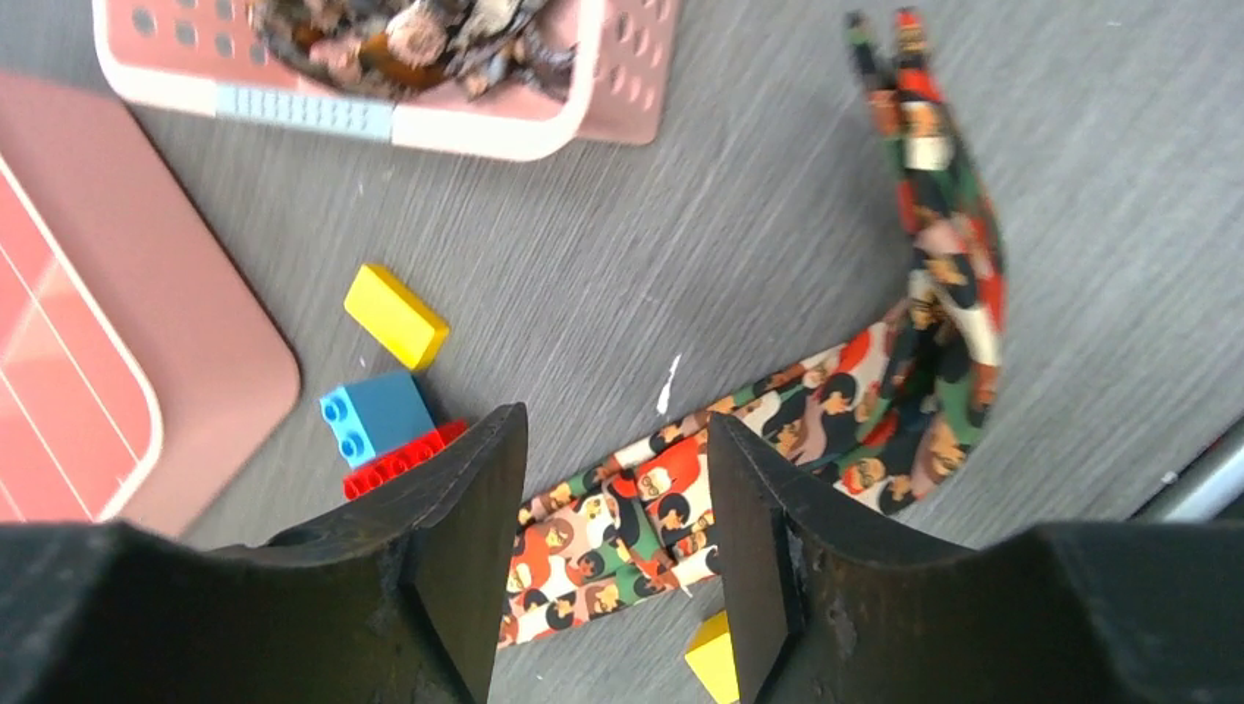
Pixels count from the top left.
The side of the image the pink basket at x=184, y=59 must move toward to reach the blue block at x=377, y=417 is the right.
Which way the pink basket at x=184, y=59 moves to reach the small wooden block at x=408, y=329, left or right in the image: right.
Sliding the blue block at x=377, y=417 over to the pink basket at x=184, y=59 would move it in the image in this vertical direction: up.
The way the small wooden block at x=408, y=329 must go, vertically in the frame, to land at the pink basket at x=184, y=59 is up.
